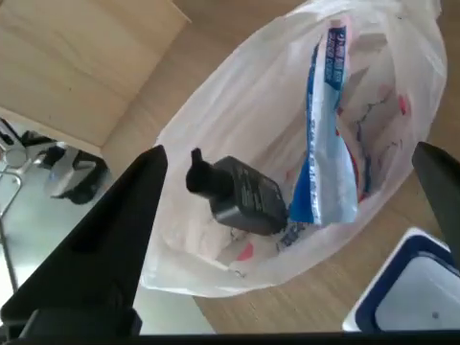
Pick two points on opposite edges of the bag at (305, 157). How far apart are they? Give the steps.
Real size ≈ 20.5 cm
Edges: (215, 71), (370, 219)
Size in the image = sqrt((370 - 215)^2 + (219 - 71)^2) = 214 px
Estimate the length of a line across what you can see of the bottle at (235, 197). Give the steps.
Real size ≈ 6.6 cm
Edges: (228, 226), (245, 164)
Size in the image = sqrt((245 - 228)^2 + (226 - 164)^2) = 64 px
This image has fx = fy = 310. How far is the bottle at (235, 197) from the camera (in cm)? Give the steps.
Distance from the camera = focal length * real size / size in the image = 310 * 6.6 / 64 = 32.0 cm
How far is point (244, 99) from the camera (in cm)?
33.4
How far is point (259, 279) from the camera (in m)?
0.293
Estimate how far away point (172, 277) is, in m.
0.305
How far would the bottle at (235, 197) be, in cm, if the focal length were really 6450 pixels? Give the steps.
Distance from the camera = focal length * real size / size in the image = 6450 * 6.6 / 64 = 665.2 cm
